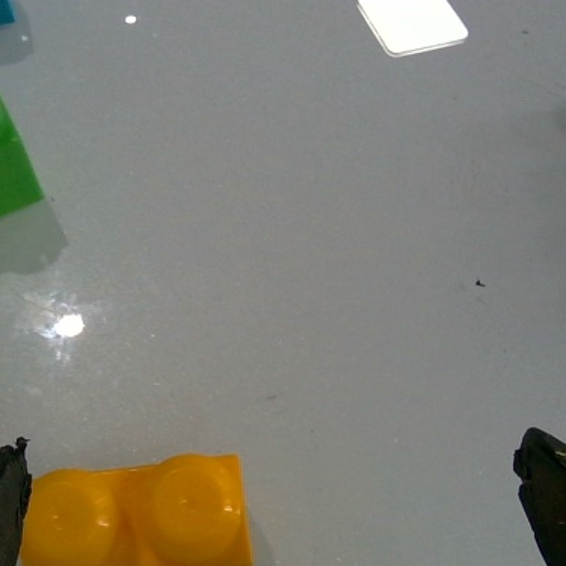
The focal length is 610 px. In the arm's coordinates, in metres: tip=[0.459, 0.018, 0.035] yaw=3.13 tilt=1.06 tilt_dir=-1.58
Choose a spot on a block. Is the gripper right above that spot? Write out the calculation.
Block: at (157, 522)
Going straight down, the gripper lands at: (234, 512)
Offset right in the image ≈ -0.020 m
Offset up in the image ≈ -0.003 m
Image right, in the arm's axes = (cos(yaw), sin(yaw)) = (cos(3.13), sin(3.13)) = (-1.000, 0.012)
Image up, in the arm's axes = (-sin(yaw), cos(yaw)) = (-0.012, -1.000)
Move = offset right · image right + offset up · image up = -0.020 · (-1.000, 0.012) + (-0.003) · (-0.012, -1.000) = (0.020, 0.003) m
Target = tip + move = (0.459, 0.018) + (0.020, 0.003) = (0.479, 0.021) m
Distance to move = √(0.020² + 0.003²) = 0.02022 m
Lined up (within 0.02 m)? 0.02022 ≥ 0.02, so no
